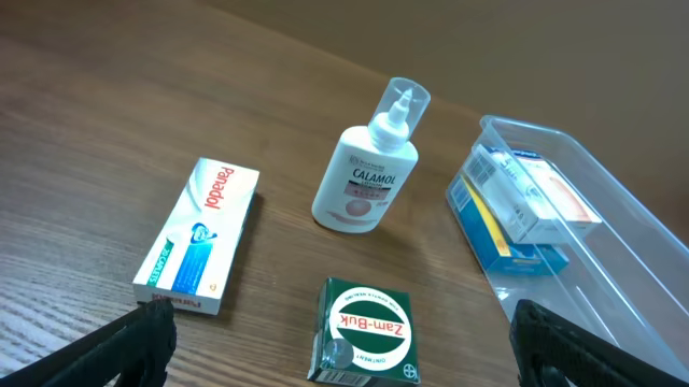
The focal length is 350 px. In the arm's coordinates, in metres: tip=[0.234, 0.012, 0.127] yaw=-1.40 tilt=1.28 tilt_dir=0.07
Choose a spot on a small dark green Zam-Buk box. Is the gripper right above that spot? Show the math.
Small dark green Zam-Buk box: pixel (364, 342)
Spot straight below the gripper: below the image
Gap right in the image ≈ 0.053 m
Gap up in the image ≈ 0.049 m
Image right, in the arm's axes = (cos(yaw), sin(yaw)) = (cos(-1.40), sin(-1.40)) = (0.170, -0.985)
Image up, in the arm's axes = (-sin(yaw), cos(yaw)) = (0.985, 0.170)
Move = gap right × image right + gap up × image up = 0.053 × (0.170, -0.985) + 0.049 × (0.985, 0.170) = (0.057, -0.044) m
Target = tip + move = (0.234, 0.012) + (0.057, -0.044) = (0.291, -0.032) m
Length of the move = √(0.057² + (-0.044)²) = 0.072 m
Lined up (within 0.02 m)? 0.072 ≥ 0.02, so no
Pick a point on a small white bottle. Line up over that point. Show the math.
Small white bottle: pixel (374, 159)
Spot straight below the gripper: below the image
Gap right in the image ≈ 0.041 m
Gap up in the image ≈ 0.153 m
Image right, in the arm's axes = (cos(yaw), sin(yaw)) = (cos(-1.40), sin(-1.40)) = (0.170, -0.985)
Image up, in the arm's axes = (-sin(yaw), cos(yaw)) = (0.985, 0.170)
Move = gap right × image right + gap up × image up = 0.041 × (0.170, -0.985) + 0.153 × (0.985, 0.170) = (0.158, -0.014) m
Target = tip + move = (0.234, 0.012) + (0.158, -0.014) = (0.392, -0.002) m
Length of the move = √(0.158² + (-0.014)²) = 0.159 m
Lined up before the move (within 0.02 m)? 0.159 ≥ 0.02, so no
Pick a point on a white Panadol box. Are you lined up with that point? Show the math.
White Panadol box: pixel (185, 268)
Spot straight below the gripper: below the image
Gap right in the image ≈ -0.064 m
Gap up in the image ≈ 0.078 m
Image right, in the arm's axes = (cos(yaw), sin(yaw)) = (cos(-1.40), sin(-1.40)) = (0.170, -0.985)
Image up, in the arm's axes = (-sin(yaw), cos(yaw)) = (0.985, 0.170)
Move = gap right × image right + gap up × image up = -0.064 × (0.170, -0.985) + 0.078 × (0.985, 0.170) = (0.066, 0.076) m
Target = tip + move = (0.234, 0.012) + (0.066, 0.076) = (0.300, 0.088) m
Length of the move = √(0.066² + 0.076²) = 0.101 m
Lined up (within 0.02 m)? 0.101 ≥ 0.02, so no
